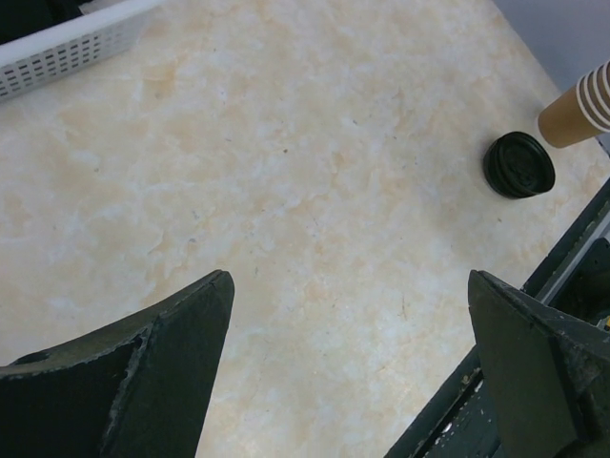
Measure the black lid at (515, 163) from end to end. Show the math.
True size ≈ 8.9 cm
Endpoints: (502, 136), (532, 196)
Size in pixels = √((532 - 502)² + (196 - 136)²) = 67 px
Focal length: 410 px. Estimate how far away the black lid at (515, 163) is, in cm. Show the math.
Depth = focal length × true size / size in pixels = 410 × 8.9 / 67 = 54.5 cm
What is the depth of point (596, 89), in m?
0.524
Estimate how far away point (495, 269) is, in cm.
53.8
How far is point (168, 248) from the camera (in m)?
0.393
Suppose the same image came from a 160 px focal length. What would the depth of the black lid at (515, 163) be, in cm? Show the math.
Depth = focal length × true size / size in pixels = 160 × 8.9 / 67 = 21.3 cm
